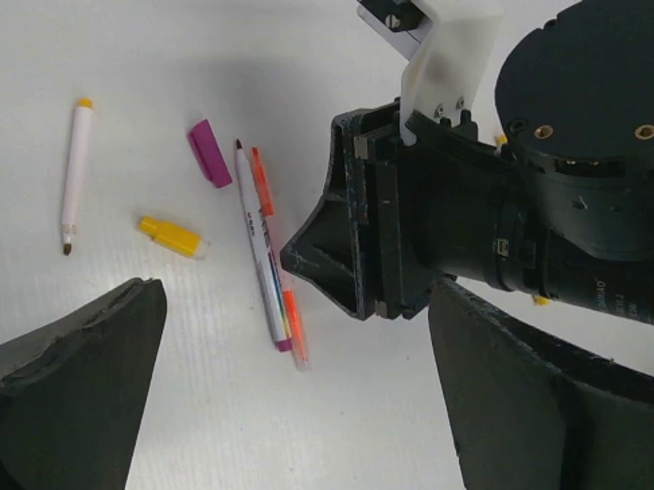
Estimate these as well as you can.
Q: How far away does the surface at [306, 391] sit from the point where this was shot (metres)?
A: 0.337 metres
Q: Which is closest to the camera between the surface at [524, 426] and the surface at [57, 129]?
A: The surface at [524, 426]
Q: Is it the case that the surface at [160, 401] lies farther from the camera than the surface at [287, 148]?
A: Nope
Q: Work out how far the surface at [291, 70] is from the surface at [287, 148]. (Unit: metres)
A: 0.056 metres
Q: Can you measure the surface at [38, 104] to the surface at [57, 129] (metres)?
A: 0.017 metres
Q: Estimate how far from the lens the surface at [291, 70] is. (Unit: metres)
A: 0.357 metres
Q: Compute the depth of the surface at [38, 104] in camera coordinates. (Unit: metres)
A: 0.278 metres
